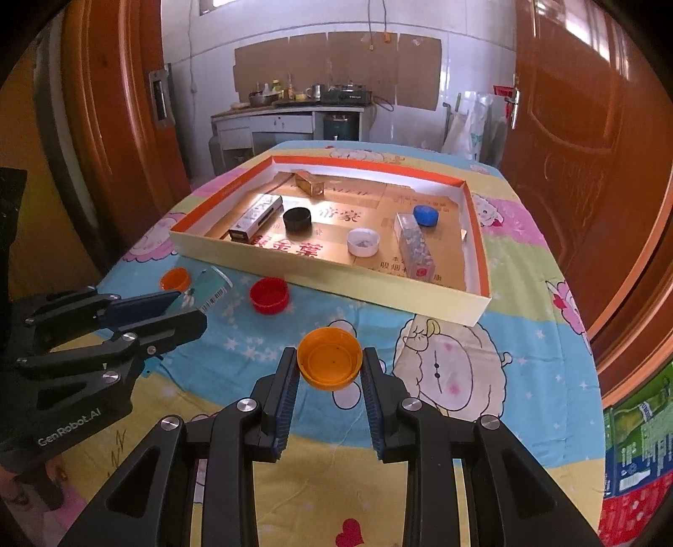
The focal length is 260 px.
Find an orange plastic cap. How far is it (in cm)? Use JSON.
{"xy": [329, 358], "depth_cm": 11.8}
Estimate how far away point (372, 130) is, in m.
1.805
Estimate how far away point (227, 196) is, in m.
0.302
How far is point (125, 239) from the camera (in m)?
0.285
